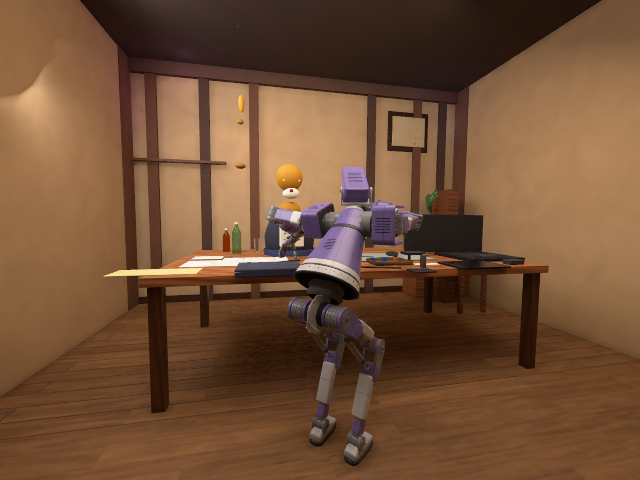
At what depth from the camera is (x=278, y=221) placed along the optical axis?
159.7 cm

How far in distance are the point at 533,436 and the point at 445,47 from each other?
11.475ft

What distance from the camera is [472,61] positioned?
334.1 centimetres

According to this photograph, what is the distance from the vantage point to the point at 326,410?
137.8cm

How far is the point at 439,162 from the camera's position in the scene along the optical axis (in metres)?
4.192

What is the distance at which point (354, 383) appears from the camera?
183.6 centimetres

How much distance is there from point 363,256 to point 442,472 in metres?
1.404

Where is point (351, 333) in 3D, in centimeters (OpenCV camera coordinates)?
(12.3, 36.6, 111.0)

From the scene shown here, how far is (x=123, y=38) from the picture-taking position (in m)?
2.955

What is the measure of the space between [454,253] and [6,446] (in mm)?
2946

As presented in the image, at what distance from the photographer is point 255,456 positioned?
4.147ft

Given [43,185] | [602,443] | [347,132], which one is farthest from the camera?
[347,132]

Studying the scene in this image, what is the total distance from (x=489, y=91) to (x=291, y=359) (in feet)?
12.902

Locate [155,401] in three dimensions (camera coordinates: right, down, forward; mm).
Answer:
(-892, 876, 1539)

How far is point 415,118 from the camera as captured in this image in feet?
13.352

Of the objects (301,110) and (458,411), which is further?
(301,110)

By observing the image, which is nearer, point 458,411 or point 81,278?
point 458,411

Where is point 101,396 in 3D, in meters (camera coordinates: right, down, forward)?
(-1.298, 0.930, 1.686)

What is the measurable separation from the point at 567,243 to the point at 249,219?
3.453 metres

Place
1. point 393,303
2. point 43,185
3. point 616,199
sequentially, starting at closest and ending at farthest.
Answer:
point 43,185 → point 616,199 → point 393,303

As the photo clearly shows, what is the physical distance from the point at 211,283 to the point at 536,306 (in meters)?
2.179

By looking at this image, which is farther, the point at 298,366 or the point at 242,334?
the point at 242,334

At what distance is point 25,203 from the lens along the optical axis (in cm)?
186.4
